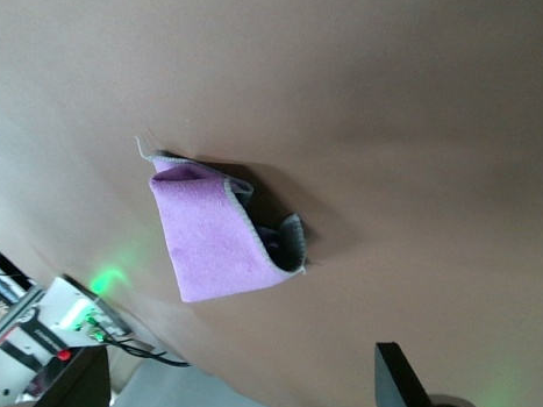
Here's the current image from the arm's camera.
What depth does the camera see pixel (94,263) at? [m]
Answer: That's 0.838 m.
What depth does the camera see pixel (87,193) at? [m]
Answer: That's 0.563 m.
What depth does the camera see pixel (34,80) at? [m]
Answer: That's 0.411 m.
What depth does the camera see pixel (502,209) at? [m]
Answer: That's 0.221 m.
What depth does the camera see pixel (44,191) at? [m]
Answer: That's 0.674 m.
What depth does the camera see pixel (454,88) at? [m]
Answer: That's 0.189 m.
